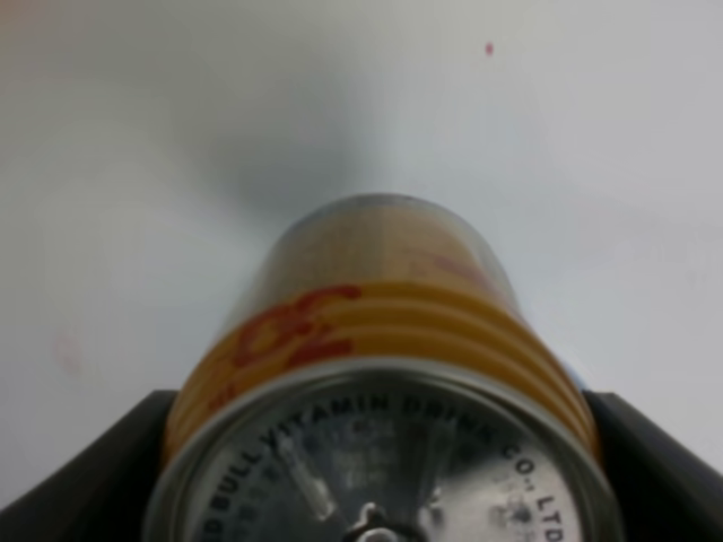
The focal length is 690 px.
What's the camera's distance to the can at x=379, y=328? Answer: 8.8 centimeters
Check: pixel x=68, y=128 nearer than 33 centimeters to camera? Yes or no? Answer: yes
How far is pixel x=32, y=184 from where the picture was taken? Answer: 25.0 centimeters
What distance separates pixel x=636, y=297 from the camera? Answer: 26.6 centimeters
I need to know: is pixel x=572, y=76 nearer the camera than pixel x=476, y=405 is? Yes or no? Answer: no
Could you estimate how far pixel x=279, y=407 is from the camera? Answer: 8.3 centimeters
Depth of pixel x=454, y=443 from the viewer? Answer: 8.4 centimeters
How far is it from pixel x=68, y=128 over to the can at x=379, y=328? Answer: 20.2 centimeters
